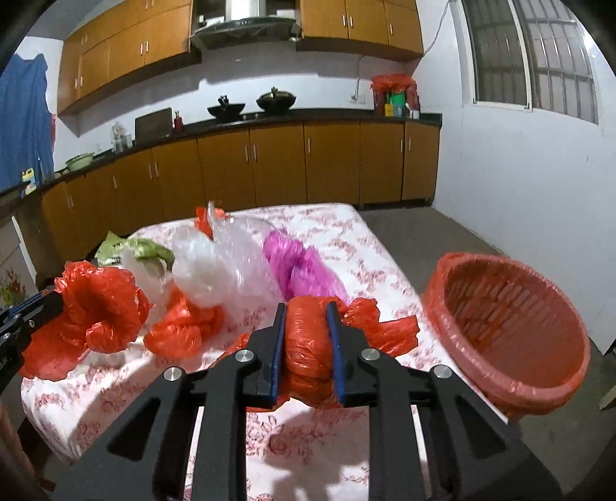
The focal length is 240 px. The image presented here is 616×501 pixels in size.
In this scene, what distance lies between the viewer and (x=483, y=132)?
1.162 metres

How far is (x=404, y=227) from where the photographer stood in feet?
5.327

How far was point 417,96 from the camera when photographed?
68.47 inches

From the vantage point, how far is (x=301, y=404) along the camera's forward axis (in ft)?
0.515

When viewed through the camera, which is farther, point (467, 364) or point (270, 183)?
point (270, 183)

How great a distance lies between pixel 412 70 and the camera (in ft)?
5.488

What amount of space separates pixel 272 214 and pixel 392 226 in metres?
1.341

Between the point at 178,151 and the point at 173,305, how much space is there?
5.333 ft

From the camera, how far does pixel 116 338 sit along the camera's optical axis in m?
0.122

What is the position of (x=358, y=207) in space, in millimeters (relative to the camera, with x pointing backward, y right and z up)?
(-1906, 419, 350)

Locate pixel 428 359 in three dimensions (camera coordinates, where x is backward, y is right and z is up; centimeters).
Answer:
(-17.9, 10.9, -9.8)

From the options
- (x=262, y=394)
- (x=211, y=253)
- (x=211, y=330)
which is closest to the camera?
(x=262, y=394)

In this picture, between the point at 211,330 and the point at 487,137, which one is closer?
the point at 211,330

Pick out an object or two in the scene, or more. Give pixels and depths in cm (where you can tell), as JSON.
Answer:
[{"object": "magenta bag", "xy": [297, 262], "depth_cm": 24.5}, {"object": "tighter red bag wad", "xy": [308, 347], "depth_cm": 8.8}, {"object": "red basket", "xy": [570, 347]}]

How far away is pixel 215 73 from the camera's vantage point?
159.3 centimetres

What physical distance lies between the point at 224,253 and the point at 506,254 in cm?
170.6

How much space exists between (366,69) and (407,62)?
47.2 centimetres

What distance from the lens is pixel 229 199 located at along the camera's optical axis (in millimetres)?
1663
